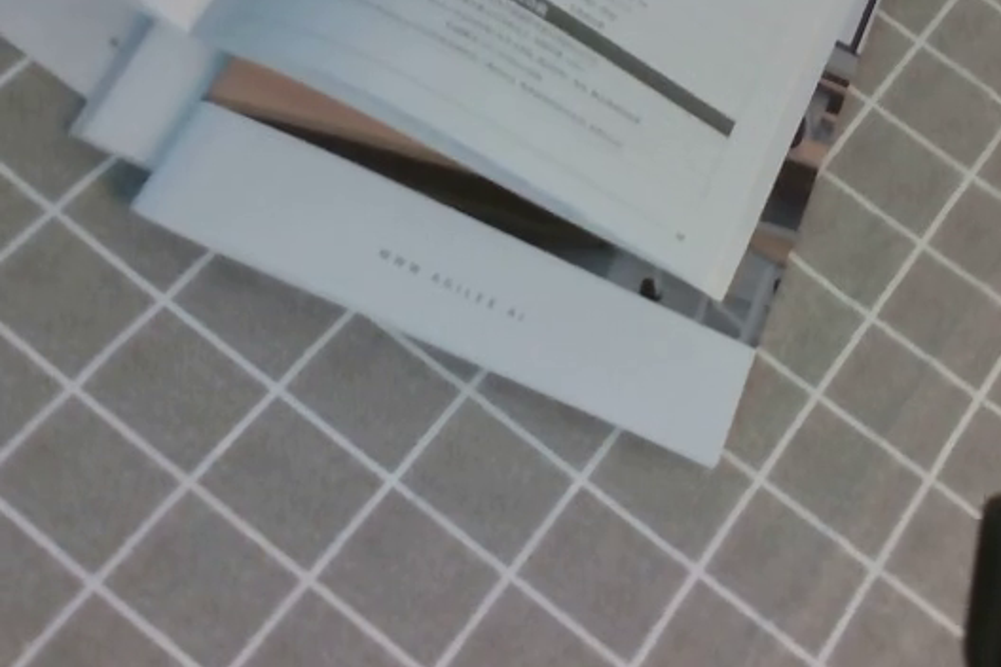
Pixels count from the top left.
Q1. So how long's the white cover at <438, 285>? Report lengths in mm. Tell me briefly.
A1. around 211mm

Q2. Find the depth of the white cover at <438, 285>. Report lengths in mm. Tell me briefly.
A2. Maybe 391mm.

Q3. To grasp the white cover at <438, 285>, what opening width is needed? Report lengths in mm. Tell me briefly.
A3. Close to 45mm.

